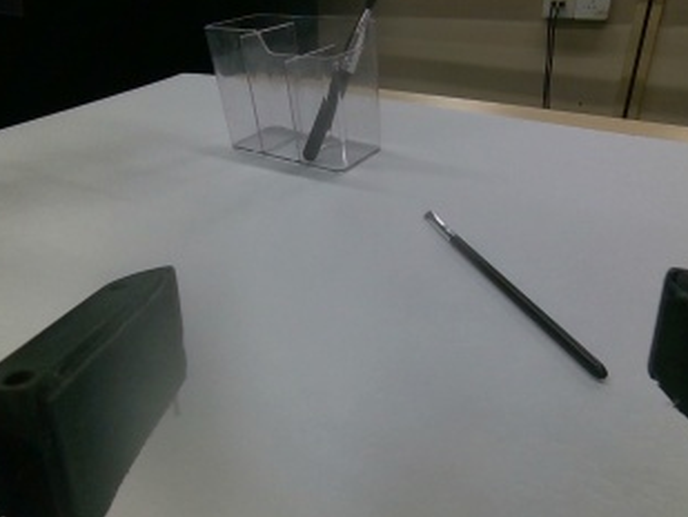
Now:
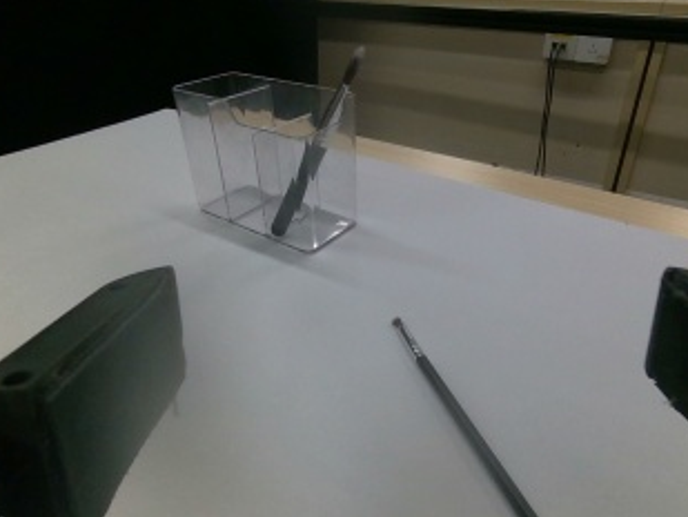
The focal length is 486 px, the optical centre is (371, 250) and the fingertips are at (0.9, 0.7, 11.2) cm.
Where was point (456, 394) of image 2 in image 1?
[490, 262]
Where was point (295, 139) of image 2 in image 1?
[323, 65]
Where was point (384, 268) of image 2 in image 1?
[412, 180]
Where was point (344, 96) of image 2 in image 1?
[366, 21]
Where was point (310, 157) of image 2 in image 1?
[338, 78]
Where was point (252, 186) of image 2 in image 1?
[282, 125]
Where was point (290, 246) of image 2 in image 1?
[322, 167]
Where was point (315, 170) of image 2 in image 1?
[343, 89]
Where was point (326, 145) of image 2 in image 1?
[351, 71]
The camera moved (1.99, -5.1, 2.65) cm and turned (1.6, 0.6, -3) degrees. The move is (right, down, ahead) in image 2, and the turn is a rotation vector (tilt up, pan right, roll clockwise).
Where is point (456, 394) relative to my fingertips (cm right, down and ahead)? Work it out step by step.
Match in image 1: (490, 262)
Lens distortion: small
With the camera's turn undone = (490, 262) rotated by (-1.6, -0.6, 3) degrees = (484, 282)
Disparity in y = 282 - 394 = -112 px
Pixels from centre = 282 - 250 = 32 px
Depth = (focal length * move down - pixels from centre * move ahead) / disparity = (486 * (-5.1) - 32 * 2.65) / (-112) = (-2478.6 - 84.8) / (-112) = -2563.4 / (-112) = 22.9 cm
Right of the camera = (x - centre x) * depth / focal length = (456 - 371) * 22.9 / 486 = 4.0 cm
Down from the camera = (y - centre y) * depth / focal length = (394 - 250) * 22.9 / 486 = 6.8 cm
From the fingertips = (right, down, depth) - fingertips = (4.0, 6.8, 22.9) - (0.9, 0.7, 11.2) = (3.1, 6.1, 11.7) cm
If I closed now, would that point be between the fingertips? no
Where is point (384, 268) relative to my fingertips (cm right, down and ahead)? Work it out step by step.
Match in image 1: (412, 180)
Lens distortion: small
With the camera's turn undone = (412, 180) rotated by (-1.6, -0.6, 3) degrees = (410, 196)
Disparity in y = 196 - 268 = -72 px
Pixels from centre = 196 - 250 = -54 px
Depth = (focal length * move down - pixels from centre * move ahead) / disparity = (486 * (-5.1) - (-54) * 2.65) / (-72) = (-2478.6 - (-143.1)) / (-72) = -2335.5 / (-72) = 32.4 cm
Right of the camera = (x - centre x) * depth / focal length = (384 - 371) * 32.4 / 486 = 0.9 cm
Down from the camera = (y - centre y) * depth / focal length = (268 - 250) * 32.4 / 486 = 1.2 cm
From the fingertips = (right, down, depth) - fingertips = (0.9, 1.2, 32.4) - (0.9, 0.7, 11.2) = (0.0, 0.5, 21.2) cm
If I closed now, would that point be between the fingertips? no
